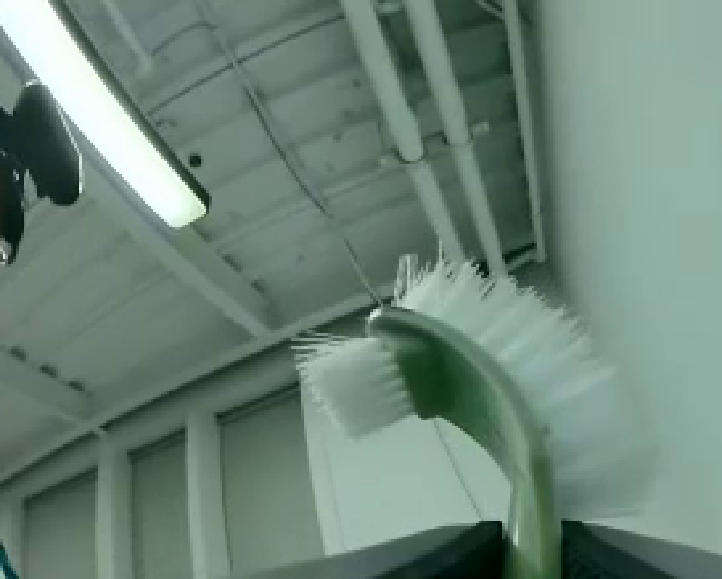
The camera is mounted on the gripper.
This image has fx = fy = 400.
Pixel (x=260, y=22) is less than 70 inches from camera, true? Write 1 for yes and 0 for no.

1

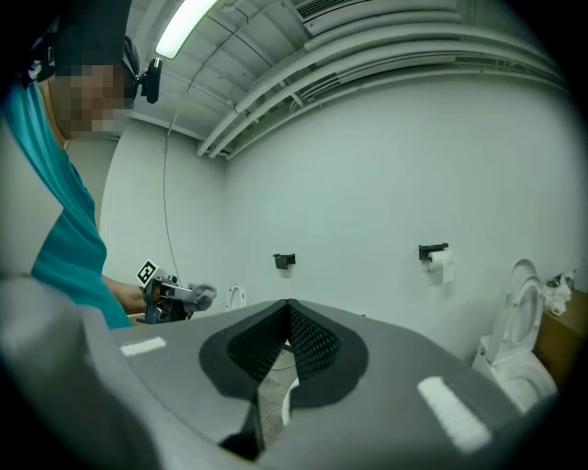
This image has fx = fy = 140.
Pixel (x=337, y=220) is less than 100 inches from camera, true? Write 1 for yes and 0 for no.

1

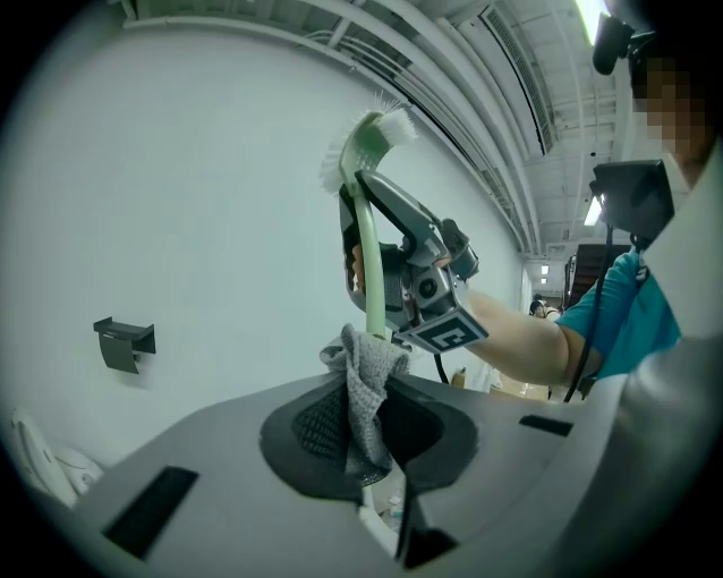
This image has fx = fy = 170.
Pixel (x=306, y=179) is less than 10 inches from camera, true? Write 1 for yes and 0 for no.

0

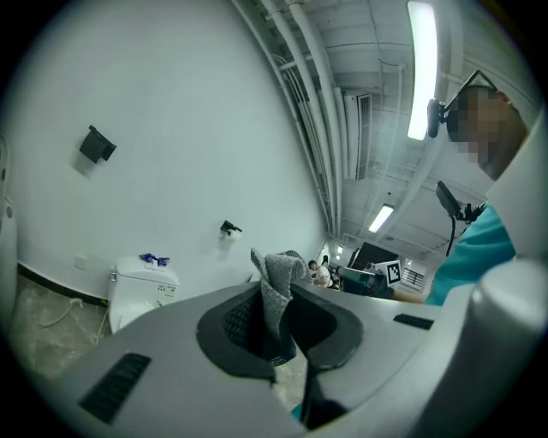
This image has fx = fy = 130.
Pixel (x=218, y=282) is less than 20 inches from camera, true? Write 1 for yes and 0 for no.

0

